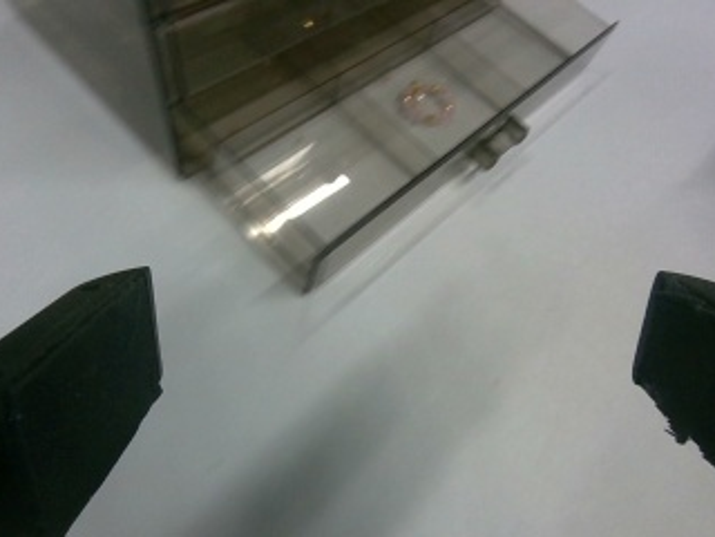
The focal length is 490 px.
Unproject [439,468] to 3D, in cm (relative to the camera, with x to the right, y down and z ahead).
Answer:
(2.8, 6.9, 16.7)

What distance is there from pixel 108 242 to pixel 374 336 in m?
0.108

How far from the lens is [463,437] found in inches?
6.82

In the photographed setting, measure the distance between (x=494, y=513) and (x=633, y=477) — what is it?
0.186 feet

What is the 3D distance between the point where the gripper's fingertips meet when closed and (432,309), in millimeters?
85

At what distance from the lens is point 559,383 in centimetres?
19.0

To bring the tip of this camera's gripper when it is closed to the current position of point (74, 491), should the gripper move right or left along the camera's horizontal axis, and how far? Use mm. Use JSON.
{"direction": "left", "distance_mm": 47}

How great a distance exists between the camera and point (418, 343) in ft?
0.615

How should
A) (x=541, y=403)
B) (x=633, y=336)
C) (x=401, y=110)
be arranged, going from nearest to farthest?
(x=541, y=403) → (x=633, y=336) → (x=401, y=110)

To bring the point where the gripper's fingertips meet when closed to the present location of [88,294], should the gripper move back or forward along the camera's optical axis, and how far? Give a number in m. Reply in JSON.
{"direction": "back", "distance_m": 0.038}

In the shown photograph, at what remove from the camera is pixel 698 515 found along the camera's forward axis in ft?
0.573

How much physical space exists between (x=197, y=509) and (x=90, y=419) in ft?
0.319

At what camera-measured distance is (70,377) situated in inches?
2.52

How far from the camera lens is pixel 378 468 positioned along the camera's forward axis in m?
0.164

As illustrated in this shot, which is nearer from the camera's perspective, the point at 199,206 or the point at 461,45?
the point at 199,206

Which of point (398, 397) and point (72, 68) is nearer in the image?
point (398, 397)

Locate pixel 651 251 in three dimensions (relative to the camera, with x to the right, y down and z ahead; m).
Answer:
(0.139, -0.008, 0.229)

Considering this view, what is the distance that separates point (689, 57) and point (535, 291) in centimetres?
22.3

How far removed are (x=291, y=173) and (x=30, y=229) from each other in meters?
0.104

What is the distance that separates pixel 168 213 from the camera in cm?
19.5

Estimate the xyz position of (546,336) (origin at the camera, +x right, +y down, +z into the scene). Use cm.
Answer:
(7.7, 2.8, 19.9)

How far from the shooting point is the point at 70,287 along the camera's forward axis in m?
0.173

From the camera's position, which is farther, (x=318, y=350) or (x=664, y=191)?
(x=664, y=191)

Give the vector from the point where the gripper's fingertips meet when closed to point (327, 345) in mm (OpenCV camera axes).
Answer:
(-19, 21, 67)

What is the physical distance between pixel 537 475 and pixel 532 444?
1.1cm

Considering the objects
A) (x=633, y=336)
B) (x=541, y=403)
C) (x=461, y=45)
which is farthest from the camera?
(x=461, y=45)

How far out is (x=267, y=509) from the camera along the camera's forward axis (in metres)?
0.152
